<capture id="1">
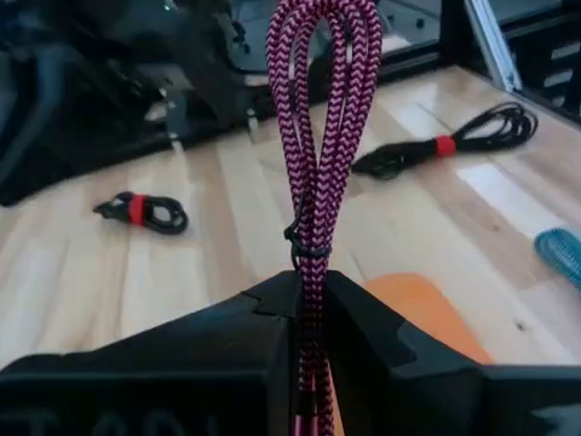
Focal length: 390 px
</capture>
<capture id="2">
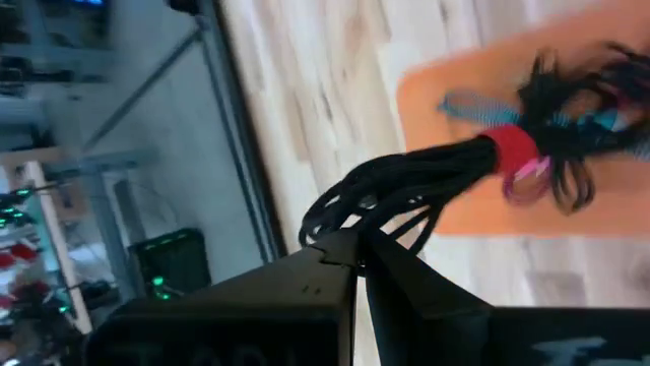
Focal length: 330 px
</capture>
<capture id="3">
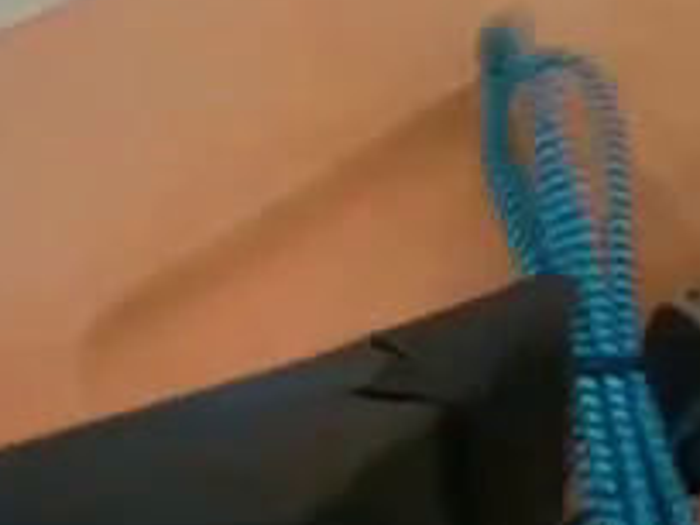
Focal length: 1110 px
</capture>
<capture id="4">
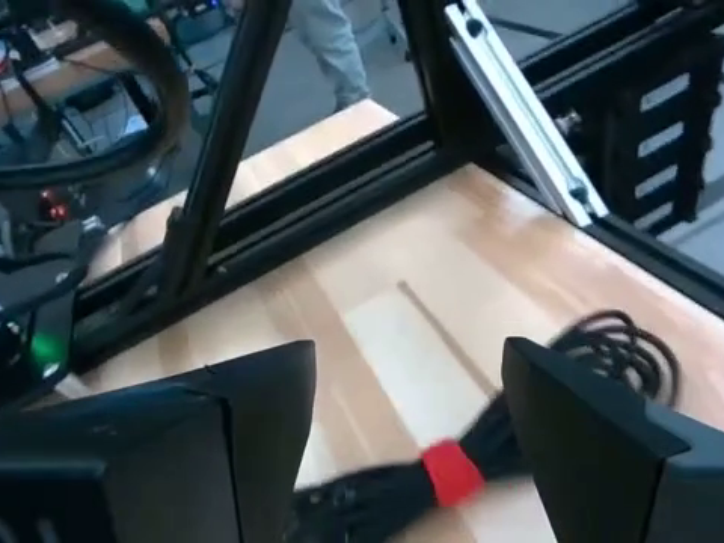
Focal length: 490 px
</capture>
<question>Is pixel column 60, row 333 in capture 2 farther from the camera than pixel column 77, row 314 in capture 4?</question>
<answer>Yep</answer>
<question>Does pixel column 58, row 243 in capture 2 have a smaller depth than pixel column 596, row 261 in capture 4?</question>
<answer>Nope</answer>
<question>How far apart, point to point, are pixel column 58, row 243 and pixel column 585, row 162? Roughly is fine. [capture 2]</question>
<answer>123 inches</answer>
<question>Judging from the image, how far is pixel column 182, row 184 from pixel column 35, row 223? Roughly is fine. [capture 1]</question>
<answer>7 inches</answer>
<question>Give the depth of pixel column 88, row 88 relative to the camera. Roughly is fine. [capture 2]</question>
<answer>149 inches</answer>
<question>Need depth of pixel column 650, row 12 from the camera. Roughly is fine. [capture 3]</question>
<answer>9 inches</answer>
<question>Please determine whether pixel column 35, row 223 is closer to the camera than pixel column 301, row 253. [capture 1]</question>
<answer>Nope</answer>
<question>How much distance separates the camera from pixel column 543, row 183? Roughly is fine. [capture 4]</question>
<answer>11 inches</answer>
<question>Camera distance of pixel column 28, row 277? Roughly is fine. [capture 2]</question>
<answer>100 inches</answer>
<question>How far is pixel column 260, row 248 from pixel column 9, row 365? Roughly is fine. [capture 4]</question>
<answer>7 inches</answer>
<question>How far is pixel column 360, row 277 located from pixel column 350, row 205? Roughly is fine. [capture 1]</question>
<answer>4 inches</answer>
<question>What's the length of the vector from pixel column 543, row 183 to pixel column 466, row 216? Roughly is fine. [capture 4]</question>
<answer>2 inches</answer>
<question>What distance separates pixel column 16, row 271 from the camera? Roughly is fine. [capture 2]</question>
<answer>98 inches</answer>
